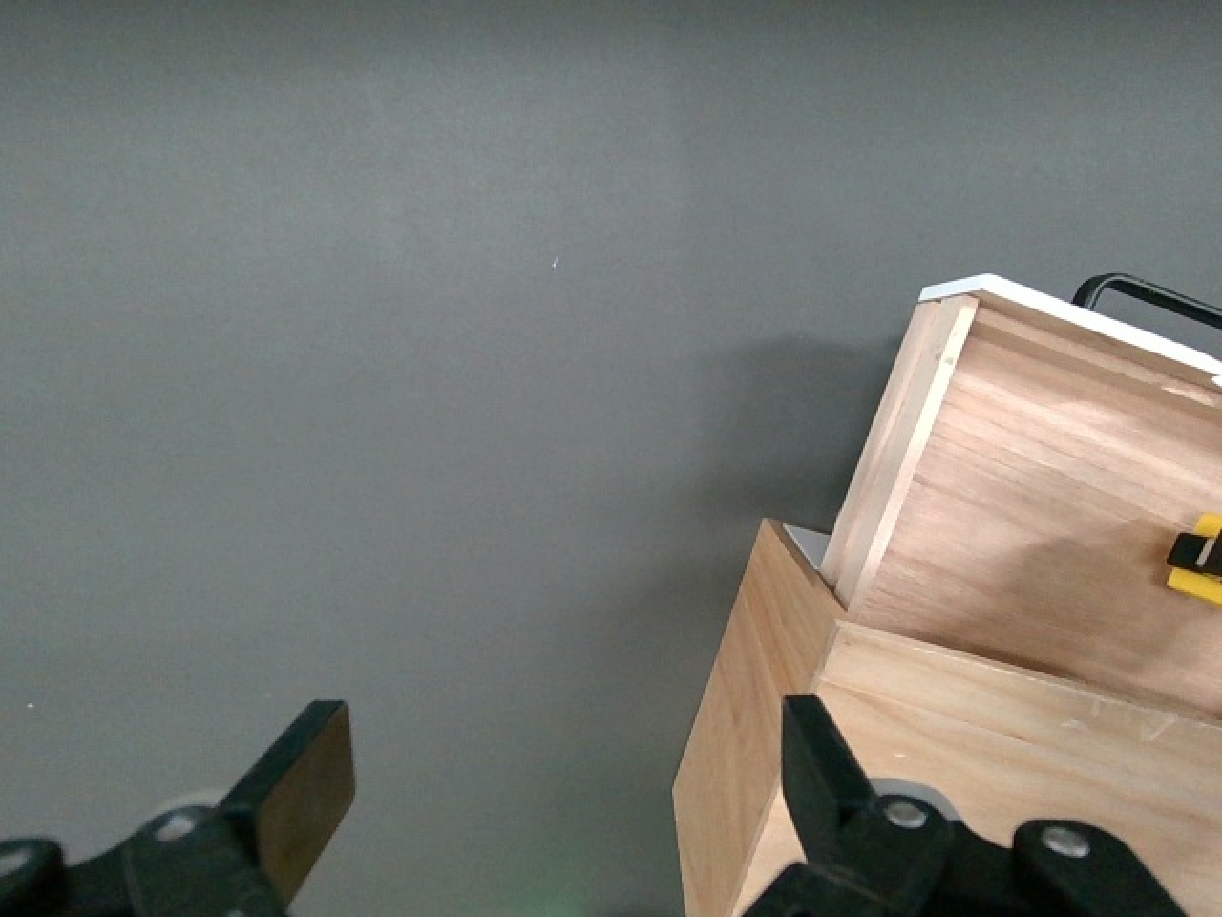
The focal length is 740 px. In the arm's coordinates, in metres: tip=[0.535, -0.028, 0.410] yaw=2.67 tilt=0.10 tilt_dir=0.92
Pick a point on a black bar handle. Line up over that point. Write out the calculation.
Black bar handle: pixel (1127, 285)
Spot straight below the gripper: (613, 446)
Offset right in the picture ≈ 0.295 m
Offset up in the picture ≈ 0.111 m
Picture right, in the arm's axes = (cos(yaw), sin(yaw)) = (cos(2.67), sin(2.67)) = (-0.891, 0.454)
Picture up, in the arm's axes = (-sin(yaw), cos(yaw)) = (-0.454, -0.891)
Move = offset right × picture right + offset up × picture up = 0.295 × (-0.891, 0.454) + 0.111 × (-0.454, -0.891) = (-0.313, 0.035) m
Goal = tip + move = (0.535, -0.028) + (-0.313, 0.035) = (0.222, 0.007) m
Length of the move = √((-0.313)² + 0.035²) = 0.315 m
Already lined up (within 0.02 m)? 0.315 ≥ 0.02, so no
